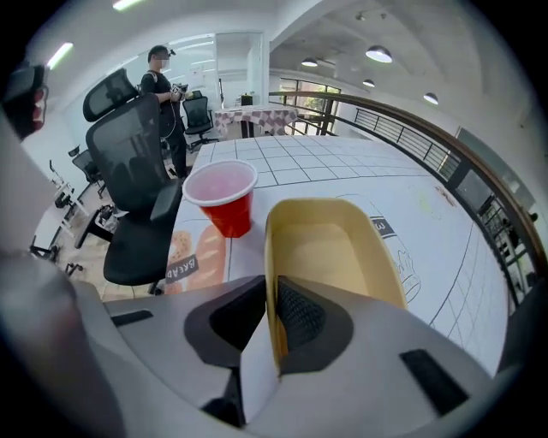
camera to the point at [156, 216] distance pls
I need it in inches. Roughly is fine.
13 inches
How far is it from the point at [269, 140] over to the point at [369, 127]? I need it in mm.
7598 millimeters
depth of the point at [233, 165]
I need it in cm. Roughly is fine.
14 centimeters
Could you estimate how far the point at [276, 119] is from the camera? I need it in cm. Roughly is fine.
112 centimeters
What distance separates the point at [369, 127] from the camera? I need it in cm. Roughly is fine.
475 centimeters
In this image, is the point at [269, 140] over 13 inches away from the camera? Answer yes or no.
Yes
